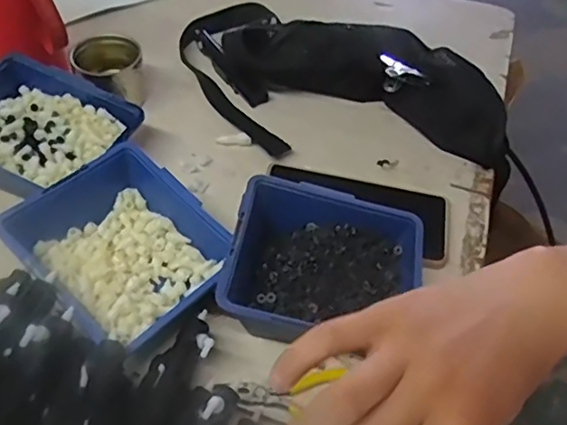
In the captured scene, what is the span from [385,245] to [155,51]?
1.152 feet

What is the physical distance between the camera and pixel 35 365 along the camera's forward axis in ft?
1.088

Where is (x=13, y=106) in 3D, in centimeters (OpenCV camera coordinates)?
(-23.6, -9.3, 50.1)

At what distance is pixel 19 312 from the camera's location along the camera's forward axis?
1.162 feet

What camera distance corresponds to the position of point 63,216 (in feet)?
1.430

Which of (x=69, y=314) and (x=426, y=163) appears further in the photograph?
(x=426, y=163)

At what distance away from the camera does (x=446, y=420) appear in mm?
212

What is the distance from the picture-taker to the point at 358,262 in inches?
17.01

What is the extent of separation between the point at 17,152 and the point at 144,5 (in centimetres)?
27.2

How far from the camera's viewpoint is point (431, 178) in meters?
0.525

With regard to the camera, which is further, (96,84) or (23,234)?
(96,84)

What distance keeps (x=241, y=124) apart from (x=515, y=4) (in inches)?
70.35

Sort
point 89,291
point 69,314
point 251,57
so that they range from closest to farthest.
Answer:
point 69,314 → point 89,291 → point 251,57

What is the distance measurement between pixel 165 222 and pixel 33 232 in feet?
0.310

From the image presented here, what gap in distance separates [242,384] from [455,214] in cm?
24.1

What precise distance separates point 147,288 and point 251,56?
263mm

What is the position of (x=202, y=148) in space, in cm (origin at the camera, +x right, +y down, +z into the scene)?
(-7.7, -6.0, 53.7)

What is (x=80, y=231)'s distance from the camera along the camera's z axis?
44.1 cm

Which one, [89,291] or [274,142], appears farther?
[274,142]

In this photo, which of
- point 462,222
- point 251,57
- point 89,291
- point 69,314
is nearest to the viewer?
point 69,314

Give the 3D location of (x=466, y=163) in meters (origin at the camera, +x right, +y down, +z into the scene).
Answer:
(0.176, -0.048, 0.542)

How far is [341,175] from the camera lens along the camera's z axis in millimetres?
535

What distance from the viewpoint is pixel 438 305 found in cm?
24.4
